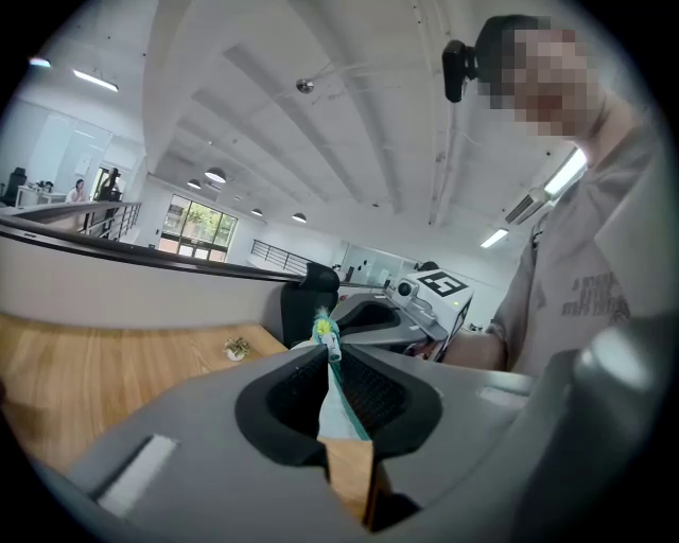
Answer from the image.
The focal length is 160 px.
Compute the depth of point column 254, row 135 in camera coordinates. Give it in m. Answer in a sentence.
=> The depth is 3.03 m.
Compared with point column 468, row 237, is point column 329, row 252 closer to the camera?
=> no
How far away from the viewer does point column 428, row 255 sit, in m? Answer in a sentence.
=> The camera is 4.70 m from point column 428, row 255.
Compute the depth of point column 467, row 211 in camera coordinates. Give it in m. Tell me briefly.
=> 3.21 m from the camera.
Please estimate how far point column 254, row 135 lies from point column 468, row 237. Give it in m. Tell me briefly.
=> approx 6.72 m
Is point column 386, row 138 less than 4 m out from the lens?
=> yes
